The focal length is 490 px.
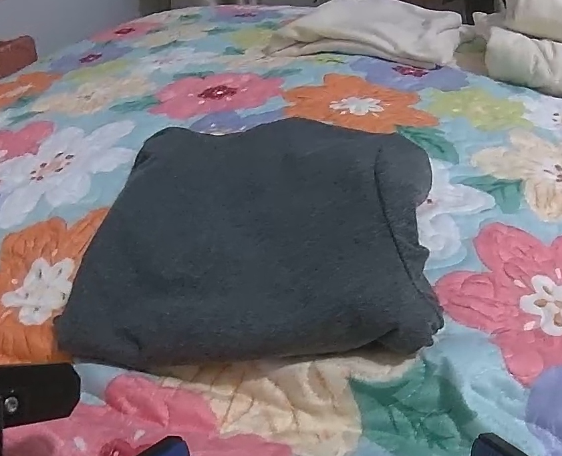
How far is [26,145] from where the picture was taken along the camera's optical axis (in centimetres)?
51.5

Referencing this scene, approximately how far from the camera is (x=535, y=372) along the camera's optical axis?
0.214 m

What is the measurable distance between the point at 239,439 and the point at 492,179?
0.298m

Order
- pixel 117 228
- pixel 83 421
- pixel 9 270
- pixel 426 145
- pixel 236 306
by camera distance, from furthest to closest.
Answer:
pixel 426 145, pixel 9 270, pixel 117 228, pixel 236 306, pixel 83 421

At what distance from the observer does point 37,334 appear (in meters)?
0.274

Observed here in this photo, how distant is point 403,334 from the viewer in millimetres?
218

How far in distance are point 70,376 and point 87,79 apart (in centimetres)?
65.9

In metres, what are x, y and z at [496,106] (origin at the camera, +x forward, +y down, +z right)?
(0.532, -0.151, 0.243)

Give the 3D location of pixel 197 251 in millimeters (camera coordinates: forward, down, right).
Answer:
(288, 13, -48)

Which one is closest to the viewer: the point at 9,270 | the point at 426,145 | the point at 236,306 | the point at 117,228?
the point at 236,306

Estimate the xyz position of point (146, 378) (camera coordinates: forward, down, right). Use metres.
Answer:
(0.247, 0.076, -0.072)

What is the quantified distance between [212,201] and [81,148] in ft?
0.791

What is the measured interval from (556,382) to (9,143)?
0.588 metres

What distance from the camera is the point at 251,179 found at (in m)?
0.332

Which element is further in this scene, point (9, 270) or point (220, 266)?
point (9, 270)

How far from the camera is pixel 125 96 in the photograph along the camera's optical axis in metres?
0.604

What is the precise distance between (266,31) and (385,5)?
0.217 metres

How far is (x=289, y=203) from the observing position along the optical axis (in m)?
0.305

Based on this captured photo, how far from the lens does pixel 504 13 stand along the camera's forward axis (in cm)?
68.9

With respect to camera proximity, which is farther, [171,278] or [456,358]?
[171,278]

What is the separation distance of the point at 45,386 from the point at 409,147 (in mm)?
281

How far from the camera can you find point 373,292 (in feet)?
0.750

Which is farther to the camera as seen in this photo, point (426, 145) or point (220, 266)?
point (426, 145)
